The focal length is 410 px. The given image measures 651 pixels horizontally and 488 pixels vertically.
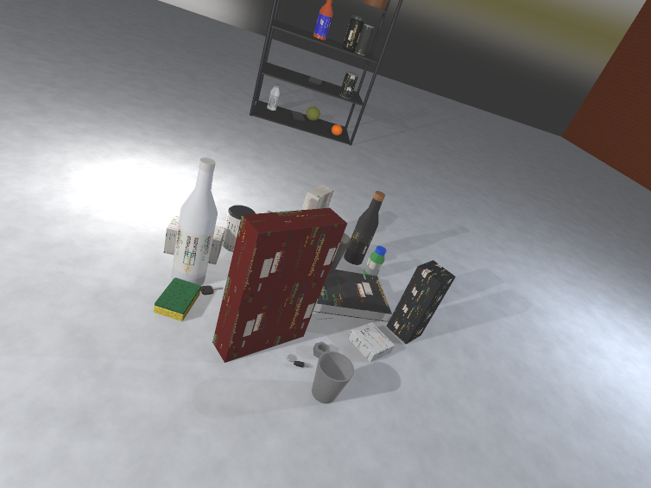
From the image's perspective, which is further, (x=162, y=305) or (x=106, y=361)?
(x=162, y=305)

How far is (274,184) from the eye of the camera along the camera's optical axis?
1.544 m

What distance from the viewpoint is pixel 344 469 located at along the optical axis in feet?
2.277

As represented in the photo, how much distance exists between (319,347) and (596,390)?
0.774 meters

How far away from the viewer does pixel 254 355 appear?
2.753 feet

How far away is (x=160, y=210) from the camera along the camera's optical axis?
3.840 feet

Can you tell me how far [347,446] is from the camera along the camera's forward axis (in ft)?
2.402

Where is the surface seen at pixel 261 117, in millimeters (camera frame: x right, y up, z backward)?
(-336, 659, -2158)

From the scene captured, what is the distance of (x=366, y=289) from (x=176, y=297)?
48.5 cm

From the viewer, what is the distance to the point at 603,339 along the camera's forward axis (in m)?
1.328

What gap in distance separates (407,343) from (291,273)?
41.0 centimetres

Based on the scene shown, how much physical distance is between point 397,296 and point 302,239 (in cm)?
53.7

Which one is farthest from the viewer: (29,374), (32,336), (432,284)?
(432,284)

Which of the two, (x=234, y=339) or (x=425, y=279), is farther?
(x=425, y=279)

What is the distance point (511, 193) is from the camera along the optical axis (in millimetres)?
2448

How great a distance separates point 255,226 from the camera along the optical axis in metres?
0.662

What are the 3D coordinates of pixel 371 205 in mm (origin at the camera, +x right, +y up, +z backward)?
(130, 110, -1164)
